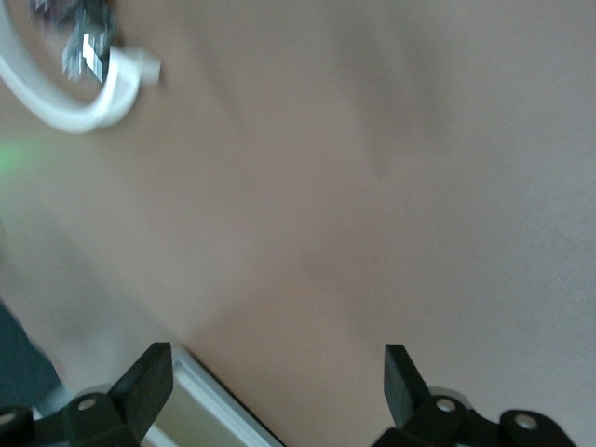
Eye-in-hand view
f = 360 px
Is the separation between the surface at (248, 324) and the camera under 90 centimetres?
yes
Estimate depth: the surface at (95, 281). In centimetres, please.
around 46.0 centimetres
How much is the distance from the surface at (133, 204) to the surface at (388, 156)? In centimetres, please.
around 25.6 centimetres
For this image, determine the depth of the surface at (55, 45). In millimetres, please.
around 302 millimetres
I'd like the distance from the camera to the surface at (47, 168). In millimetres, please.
around 387 millimetres
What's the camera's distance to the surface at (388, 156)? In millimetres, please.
around 229 millimetres
